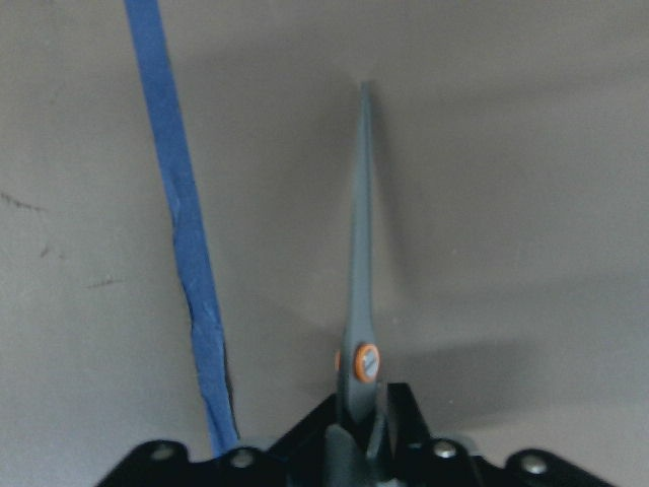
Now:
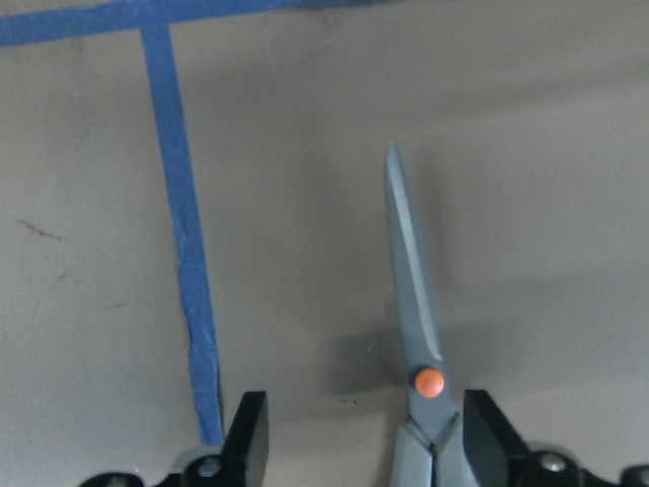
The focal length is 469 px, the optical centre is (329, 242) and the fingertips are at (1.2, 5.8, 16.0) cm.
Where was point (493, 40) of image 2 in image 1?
out of view
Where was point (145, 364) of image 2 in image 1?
[143, 347]
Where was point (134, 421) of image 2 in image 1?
[134, 411]
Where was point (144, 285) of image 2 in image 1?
[137, 258]
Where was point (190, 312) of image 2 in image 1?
[189, 288]
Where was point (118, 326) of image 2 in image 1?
[110, 305]
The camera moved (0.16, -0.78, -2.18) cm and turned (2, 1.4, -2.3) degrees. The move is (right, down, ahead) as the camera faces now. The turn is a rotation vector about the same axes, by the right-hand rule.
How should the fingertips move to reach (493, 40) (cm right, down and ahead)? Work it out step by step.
In image 1: out of view, so can't triangulate
Estimated depth: about 16.2 cm
Right of the camera = (x - centre x) * depth / focal length = (493 - 329) * 16.2 / 469 = 5.7 cm
Down from the camera = (y - centre y) * depth / focal length = (40 - 242) * 16.2 / 469 = -7.0 cm
Offset = (right, down, depth) - fingertips = (5.7, -7.0, 16.2) - (1.2, 5.8, 16.0) = (4.5, -12.8, 0.2) cm
Between the fingers? no
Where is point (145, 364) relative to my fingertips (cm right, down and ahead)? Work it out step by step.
In image 1: (143, 347)
Lens distortion: small
Corrected for the turn = (143, 347) rotated by (-2, -1.4, 2.3) degrees = (124, 358)
Disparity in x = 124 - 145 = -21 px
Pixels from centre = 124 - 329 = -205 px
Depth = (focal length * move right - pixels from centre * move ahead) / disparity = (469 * 0.16 - (-205) * (-2.18)) / (-21) = (75.04 - 446.9) / (-21) = -371.86 / (-21) = 17.7 cm
Right of the camera = (x - centre x) * depth / focal length = (145 - 329) * 17.7 / 469 = -6.9 cm
Down from the camera = (y - centre y) * depth / focal length = (364 - 242) * 17.7 / 469 = 4.6 cm
Offset = (right, down, depth) - fingertips = (-6.9, 4.6, 17.7) - (1.2, 5.8, 16.0) = (-8.1, -1.2, 1.7) cm
Between the fingers? no
